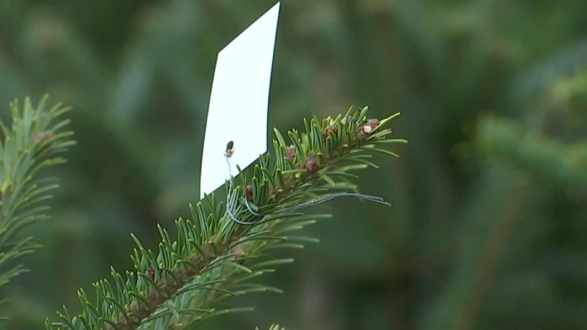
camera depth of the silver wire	64.8 centimeters
